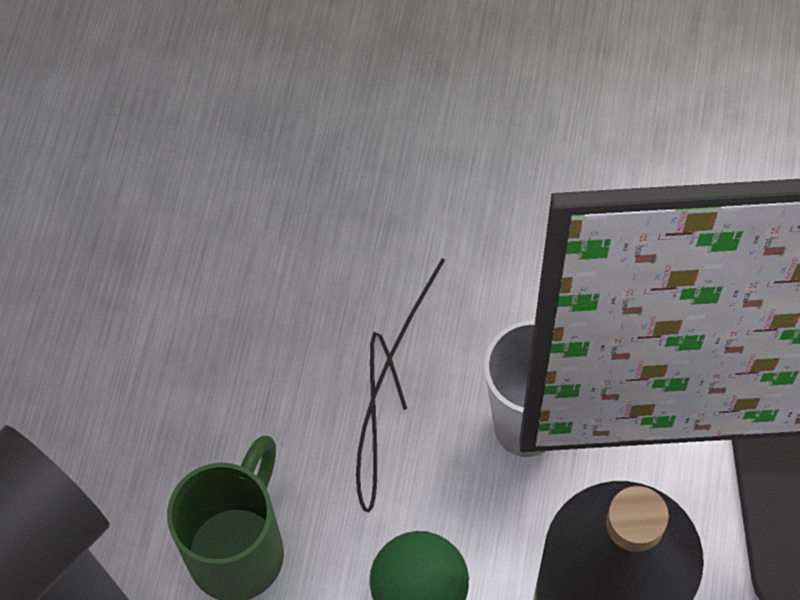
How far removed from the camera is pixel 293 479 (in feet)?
3.999

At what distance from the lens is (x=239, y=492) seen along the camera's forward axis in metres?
1.168

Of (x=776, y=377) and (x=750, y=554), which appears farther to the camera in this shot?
(x=750, y=554)

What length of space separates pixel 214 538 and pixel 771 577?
0.381m

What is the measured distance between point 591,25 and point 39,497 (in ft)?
2.806

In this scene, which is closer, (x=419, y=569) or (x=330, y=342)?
(x=419, y=569)

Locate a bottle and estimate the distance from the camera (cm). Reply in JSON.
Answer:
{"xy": [620, 547], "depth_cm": 89.2}

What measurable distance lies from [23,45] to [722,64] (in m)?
0.550

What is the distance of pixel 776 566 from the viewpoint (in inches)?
46.32

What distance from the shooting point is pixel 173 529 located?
1105 mm

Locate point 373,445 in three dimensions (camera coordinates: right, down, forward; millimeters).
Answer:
(-19, 103, 1225)

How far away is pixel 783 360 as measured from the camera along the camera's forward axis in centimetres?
95.7

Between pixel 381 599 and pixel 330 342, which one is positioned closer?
pixel 381 599

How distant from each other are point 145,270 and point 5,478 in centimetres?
68.3

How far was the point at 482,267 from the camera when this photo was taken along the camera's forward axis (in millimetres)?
1283

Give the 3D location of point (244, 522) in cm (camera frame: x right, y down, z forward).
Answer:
(-10.8, 15.4, 120.3)

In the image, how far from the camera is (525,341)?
1.160m

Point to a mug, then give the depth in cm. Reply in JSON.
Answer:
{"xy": [229, 525], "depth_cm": 120.2}

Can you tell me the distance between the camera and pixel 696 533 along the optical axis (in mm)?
954
